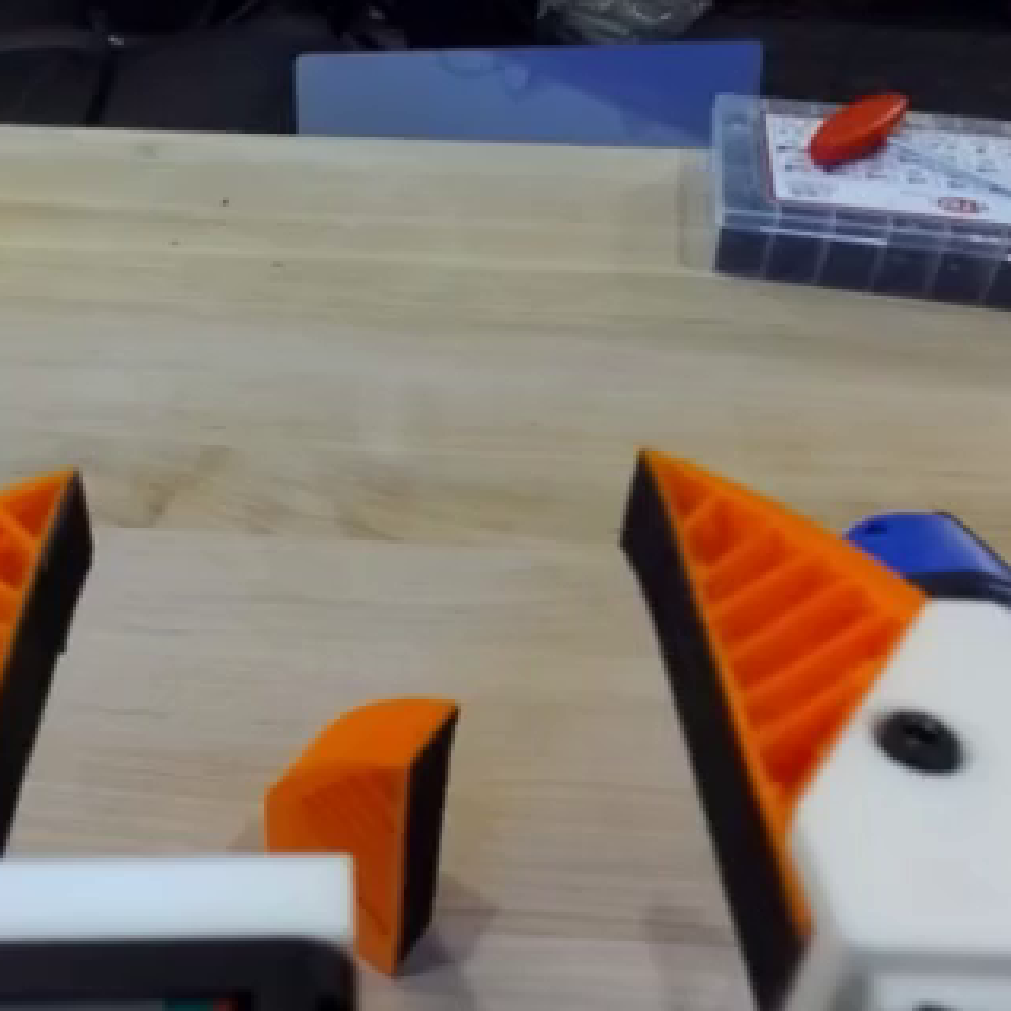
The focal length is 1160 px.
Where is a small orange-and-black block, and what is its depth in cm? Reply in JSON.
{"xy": [360, 799], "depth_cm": 24.7}
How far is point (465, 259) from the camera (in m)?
0.549
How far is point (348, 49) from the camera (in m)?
1.763
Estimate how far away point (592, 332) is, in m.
0.503
